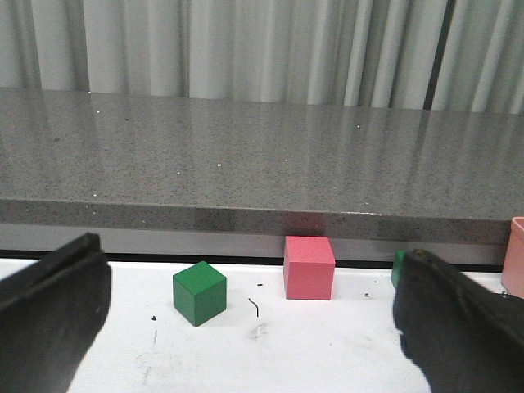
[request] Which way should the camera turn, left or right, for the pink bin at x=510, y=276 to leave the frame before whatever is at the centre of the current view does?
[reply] left
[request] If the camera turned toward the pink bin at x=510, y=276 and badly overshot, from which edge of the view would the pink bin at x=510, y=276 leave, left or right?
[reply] left
